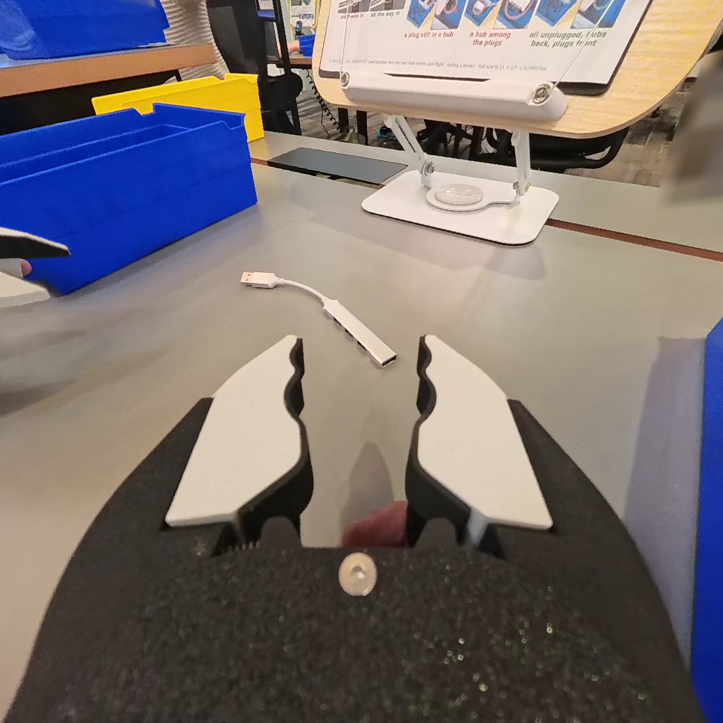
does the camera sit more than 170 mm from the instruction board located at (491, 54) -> Yes.
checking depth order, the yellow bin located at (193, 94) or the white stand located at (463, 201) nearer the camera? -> The closer one is the white stand.
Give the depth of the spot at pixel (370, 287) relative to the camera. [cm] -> About 30.2 cm from the camera.
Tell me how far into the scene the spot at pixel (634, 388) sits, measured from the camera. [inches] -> That's 8.2 in.
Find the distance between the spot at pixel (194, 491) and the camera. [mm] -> Somewhere near 65 mm.
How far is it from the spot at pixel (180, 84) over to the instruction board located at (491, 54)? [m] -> They're about 0.655 m apart.
